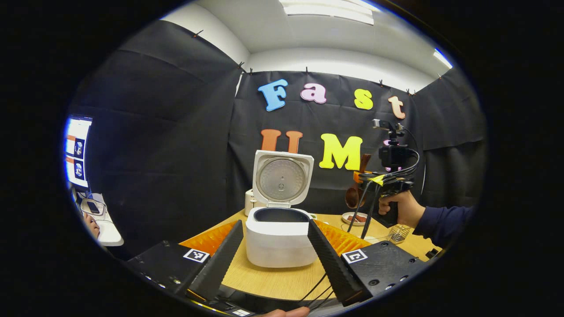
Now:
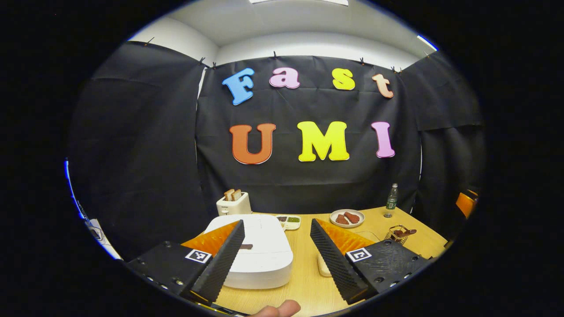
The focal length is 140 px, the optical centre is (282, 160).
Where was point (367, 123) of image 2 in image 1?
[380, 140]
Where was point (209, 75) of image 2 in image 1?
[246, 80]
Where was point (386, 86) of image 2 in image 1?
[400, 108]
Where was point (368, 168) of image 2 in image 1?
hidden
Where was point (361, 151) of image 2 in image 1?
[372, 164]
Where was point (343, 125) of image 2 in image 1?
[360, 140]
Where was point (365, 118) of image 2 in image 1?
[378, 136]
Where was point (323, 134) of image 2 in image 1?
[342, 146]
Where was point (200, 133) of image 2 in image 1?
[232, 131]
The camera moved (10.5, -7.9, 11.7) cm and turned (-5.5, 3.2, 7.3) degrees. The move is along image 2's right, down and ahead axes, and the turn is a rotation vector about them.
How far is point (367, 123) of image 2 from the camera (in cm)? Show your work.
Same point in image 1: (380, 140)
Lens distortion: too large to triangulate
Depth by eye ≈ 84.7 cm
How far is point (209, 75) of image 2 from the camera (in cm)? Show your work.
Same point in image 1: (246, 80)
Lens distortion: too large to triangulate
Depth by eye ≈ 85.9 cm
